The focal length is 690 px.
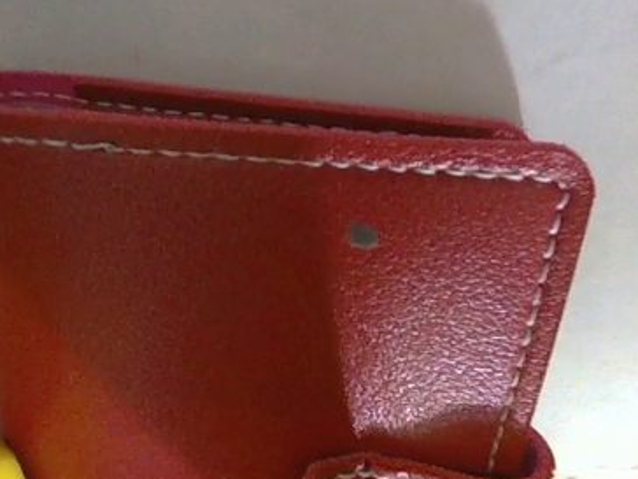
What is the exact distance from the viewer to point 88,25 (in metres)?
0.087

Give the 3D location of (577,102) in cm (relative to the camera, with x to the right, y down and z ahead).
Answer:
(3.0, -1.6, 8.2)

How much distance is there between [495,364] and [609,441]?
3.2 cm

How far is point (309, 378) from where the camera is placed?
8.3 cm

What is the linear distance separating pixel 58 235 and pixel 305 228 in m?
0.028

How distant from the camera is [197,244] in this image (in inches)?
3.03

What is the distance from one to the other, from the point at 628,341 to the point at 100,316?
0.228 ft

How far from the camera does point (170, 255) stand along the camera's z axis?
7.8 cm

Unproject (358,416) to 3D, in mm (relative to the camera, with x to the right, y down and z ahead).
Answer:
(5, 22, 85)

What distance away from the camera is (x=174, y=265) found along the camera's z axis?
78 mm

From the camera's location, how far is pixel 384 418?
8.5 centimetres

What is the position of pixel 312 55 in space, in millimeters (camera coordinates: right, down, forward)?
(-1, -22, 84)

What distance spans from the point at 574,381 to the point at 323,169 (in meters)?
0.051

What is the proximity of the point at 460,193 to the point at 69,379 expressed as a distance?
0.053 metres

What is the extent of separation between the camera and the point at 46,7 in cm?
8.6

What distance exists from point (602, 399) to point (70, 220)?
7.6 centimetres

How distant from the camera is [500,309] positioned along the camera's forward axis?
0.260 feet

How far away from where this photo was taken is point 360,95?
8.6cm
